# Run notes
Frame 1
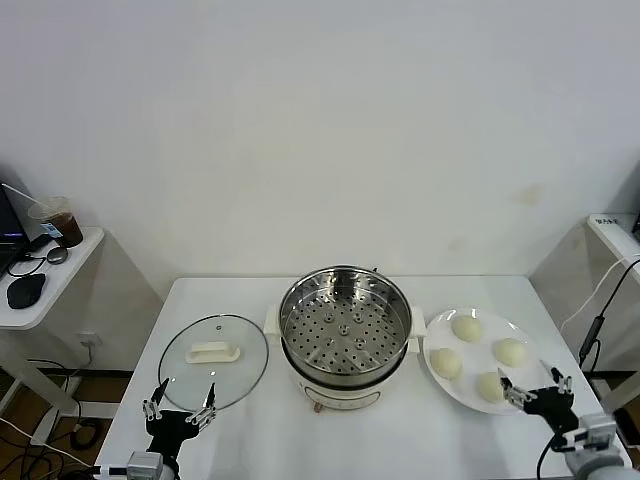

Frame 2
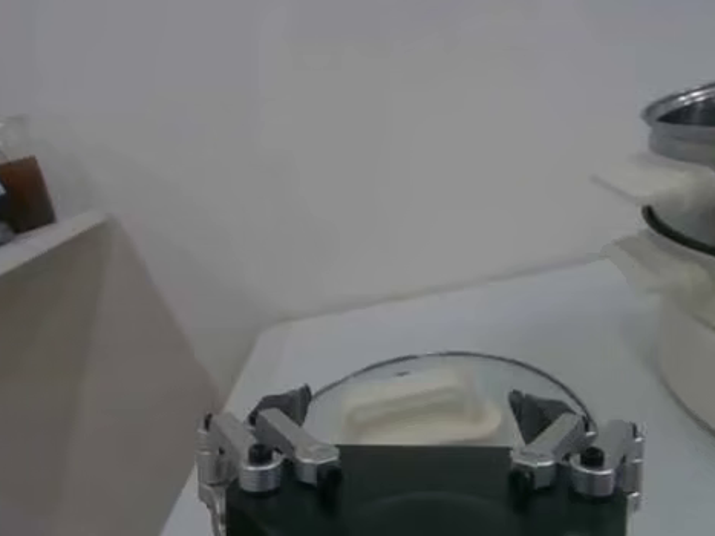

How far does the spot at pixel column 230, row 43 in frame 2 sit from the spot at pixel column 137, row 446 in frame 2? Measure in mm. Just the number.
606
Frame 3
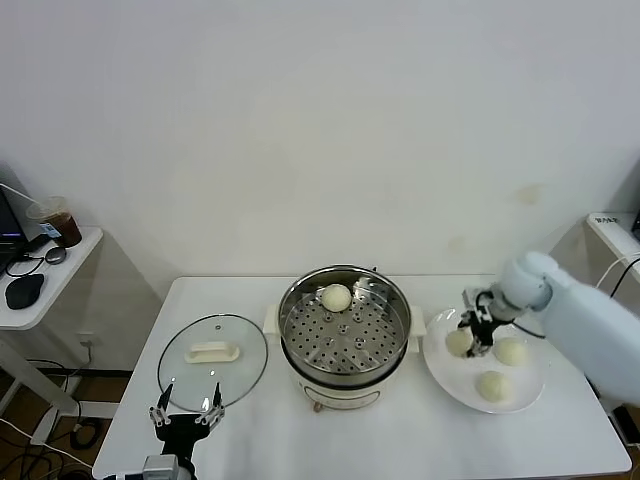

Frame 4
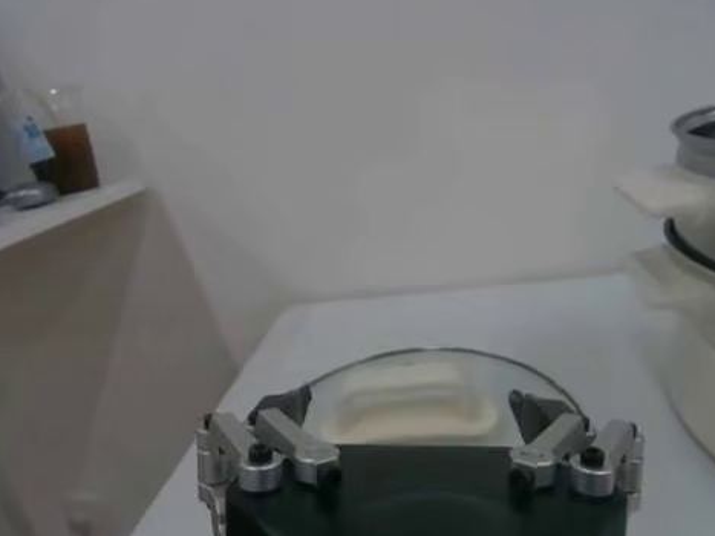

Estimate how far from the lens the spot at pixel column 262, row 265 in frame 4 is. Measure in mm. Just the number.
707
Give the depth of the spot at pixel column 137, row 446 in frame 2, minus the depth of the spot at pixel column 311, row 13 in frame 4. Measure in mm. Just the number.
215
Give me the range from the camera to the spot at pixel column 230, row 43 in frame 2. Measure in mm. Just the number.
590
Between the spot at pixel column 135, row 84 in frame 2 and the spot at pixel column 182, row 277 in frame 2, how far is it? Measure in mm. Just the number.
244
